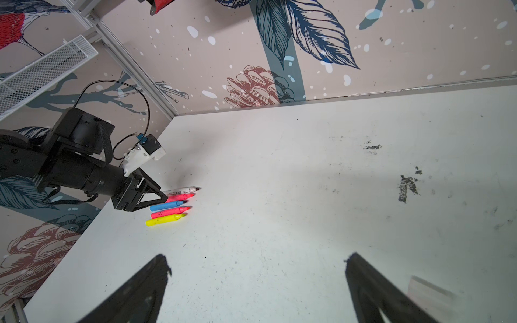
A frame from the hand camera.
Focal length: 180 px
Input: how far to the yellow pen located at (171, 218) from the fingertips
Report lengths in mm. Leave out the unit.
Output: 418
